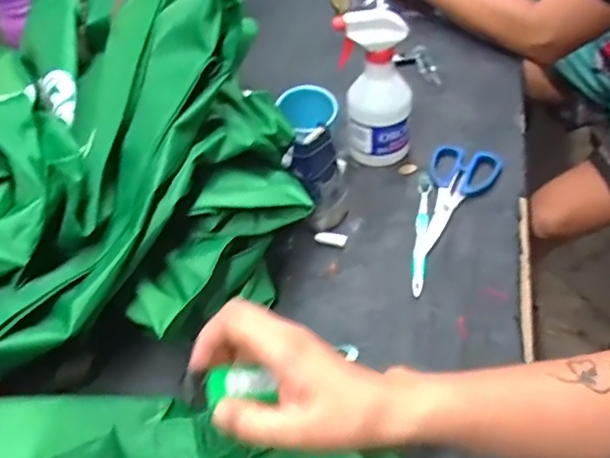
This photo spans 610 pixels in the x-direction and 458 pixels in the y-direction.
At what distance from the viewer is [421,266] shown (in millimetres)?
558

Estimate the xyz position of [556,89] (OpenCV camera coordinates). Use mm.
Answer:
(531, -294, 1119)

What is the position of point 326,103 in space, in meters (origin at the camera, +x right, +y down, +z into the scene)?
(0.027, -0.154, 0.652)

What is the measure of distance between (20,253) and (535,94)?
108.3cm

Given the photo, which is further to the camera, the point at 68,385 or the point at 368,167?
the point at 368,167

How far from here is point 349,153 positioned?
69.6 centimetres

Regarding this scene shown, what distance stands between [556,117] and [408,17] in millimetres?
469

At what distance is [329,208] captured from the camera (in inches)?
23.58

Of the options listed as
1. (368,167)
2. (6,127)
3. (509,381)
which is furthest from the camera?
(368,167)

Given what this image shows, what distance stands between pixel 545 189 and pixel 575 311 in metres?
0.694

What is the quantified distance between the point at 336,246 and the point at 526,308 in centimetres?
20.5

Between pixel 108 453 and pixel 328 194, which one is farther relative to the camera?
pixel 328 194

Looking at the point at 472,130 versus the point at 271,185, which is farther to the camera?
the point at 472,130

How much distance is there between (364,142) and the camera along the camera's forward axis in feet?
2.173

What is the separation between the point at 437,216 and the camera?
601 millimetres

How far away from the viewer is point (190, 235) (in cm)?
46.8

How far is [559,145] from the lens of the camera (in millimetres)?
1175

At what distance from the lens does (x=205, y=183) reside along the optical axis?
1.564ft

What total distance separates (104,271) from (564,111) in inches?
42.81

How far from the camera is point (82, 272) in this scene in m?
0.428

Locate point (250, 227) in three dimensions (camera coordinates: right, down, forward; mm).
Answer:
(-49, -2, 479)

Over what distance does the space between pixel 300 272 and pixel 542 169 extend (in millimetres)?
850

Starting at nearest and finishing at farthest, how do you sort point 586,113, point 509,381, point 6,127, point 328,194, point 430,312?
point 509,381, point 6,127, point 430,312, point 328,194, point 586,113
